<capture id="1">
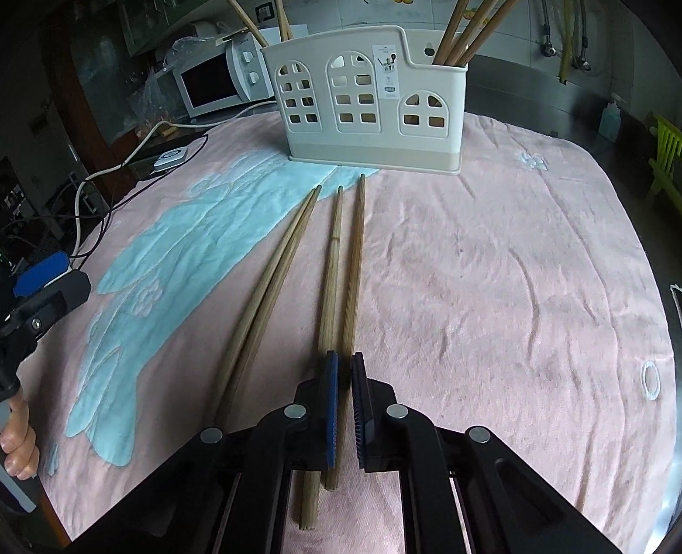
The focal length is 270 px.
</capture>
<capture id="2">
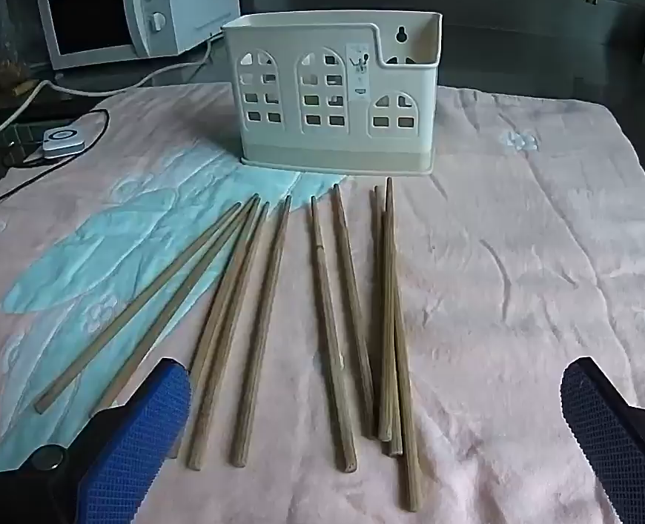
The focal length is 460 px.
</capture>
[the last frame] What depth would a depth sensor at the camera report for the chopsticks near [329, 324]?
approx. 284 mm
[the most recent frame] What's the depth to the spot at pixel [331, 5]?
approx. 1027 mm
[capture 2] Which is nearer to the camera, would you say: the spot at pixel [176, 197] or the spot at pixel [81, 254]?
the spot at pixel [81, 254]
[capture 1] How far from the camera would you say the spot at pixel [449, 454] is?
approx. 59 mm
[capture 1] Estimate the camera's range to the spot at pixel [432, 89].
approx. 175 mm
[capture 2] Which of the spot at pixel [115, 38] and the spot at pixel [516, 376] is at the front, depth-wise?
the spot at pixel [516, 376]
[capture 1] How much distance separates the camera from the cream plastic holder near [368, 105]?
approx. 207 mm
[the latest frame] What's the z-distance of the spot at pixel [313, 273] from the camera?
approx. 326 mm
